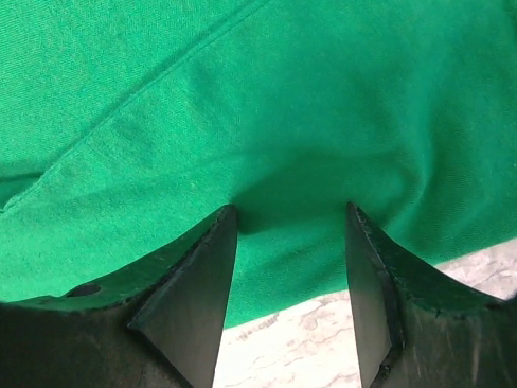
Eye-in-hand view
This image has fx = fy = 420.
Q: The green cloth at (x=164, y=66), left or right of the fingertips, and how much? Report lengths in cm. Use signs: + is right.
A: -3.9
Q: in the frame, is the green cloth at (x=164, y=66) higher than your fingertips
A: yes
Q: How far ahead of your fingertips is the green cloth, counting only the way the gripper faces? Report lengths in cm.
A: 2.6
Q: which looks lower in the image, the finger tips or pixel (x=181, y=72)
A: the finger tips
